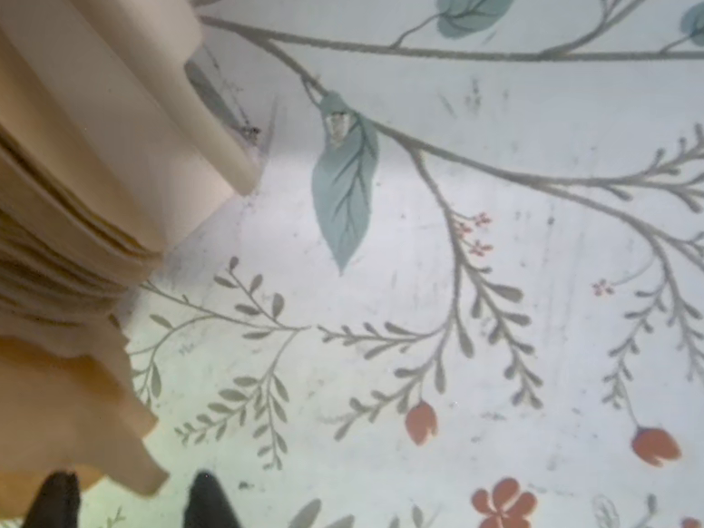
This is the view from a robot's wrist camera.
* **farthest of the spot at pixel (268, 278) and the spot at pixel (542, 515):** spot at pixel (542, 515)
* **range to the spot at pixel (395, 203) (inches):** 6.3
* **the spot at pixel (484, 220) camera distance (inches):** 6.6
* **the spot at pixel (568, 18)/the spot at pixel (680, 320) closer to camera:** spot at pixel (568, 18)
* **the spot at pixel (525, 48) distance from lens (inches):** 6.2
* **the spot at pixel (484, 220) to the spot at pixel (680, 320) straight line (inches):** 2.1
